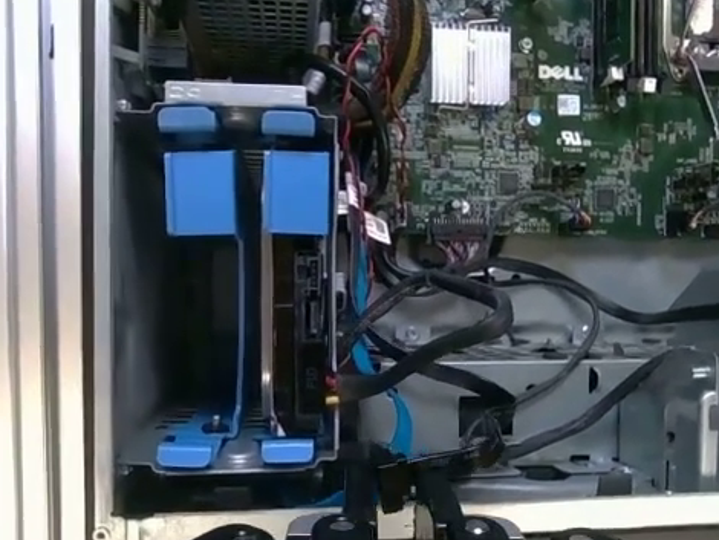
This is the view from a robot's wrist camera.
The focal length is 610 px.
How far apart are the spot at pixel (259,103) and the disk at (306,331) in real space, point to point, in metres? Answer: They're about 0.073 m apart.
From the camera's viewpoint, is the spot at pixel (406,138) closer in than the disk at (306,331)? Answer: no
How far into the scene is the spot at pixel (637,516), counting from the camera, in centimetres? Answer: Approximately 19.0 cm.
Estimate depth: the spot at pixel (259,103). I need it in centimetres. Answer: Estimated at 19.2 cm.
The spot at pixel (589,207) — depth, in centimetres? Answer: The spot at pixel (589,207) sits about 34.9 cm away.
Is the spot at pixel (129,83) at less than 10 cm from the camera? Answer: no
